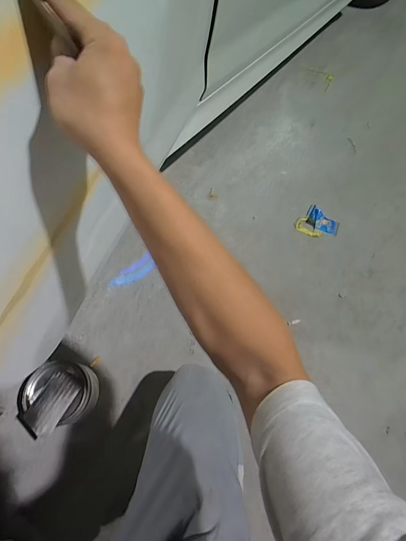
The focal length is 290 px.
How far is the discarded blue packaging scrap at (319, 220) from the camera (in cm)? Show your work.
Opposite edges: (294, 223), (338, 223)
Real size: about 16.0 cm
Apparent size = 338 - 294 = 44 px
Distance = focal length * real size / apparent size = 290 * 16.0 / 44 = 105.5 cm
